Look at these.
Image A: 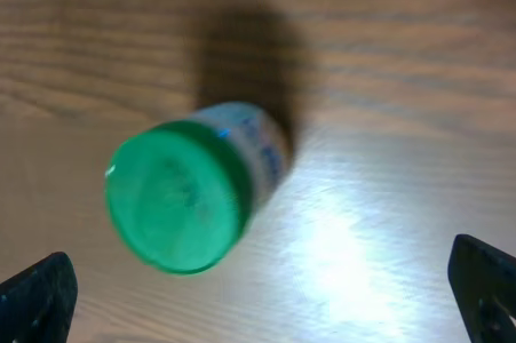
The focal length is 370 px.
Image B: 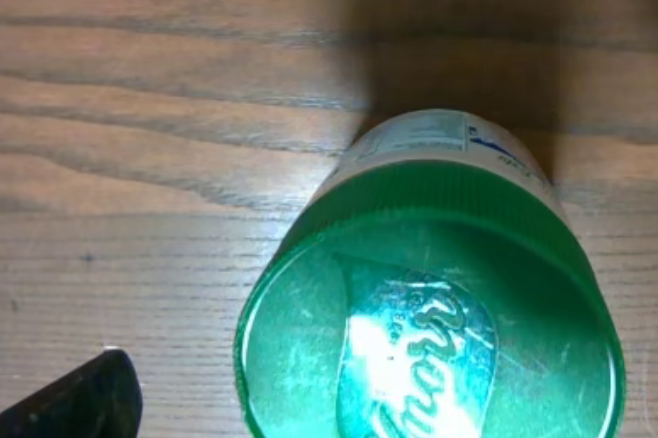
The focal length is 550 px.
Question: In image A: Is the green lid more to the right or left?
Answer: left

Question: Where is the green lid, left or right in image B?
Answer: right

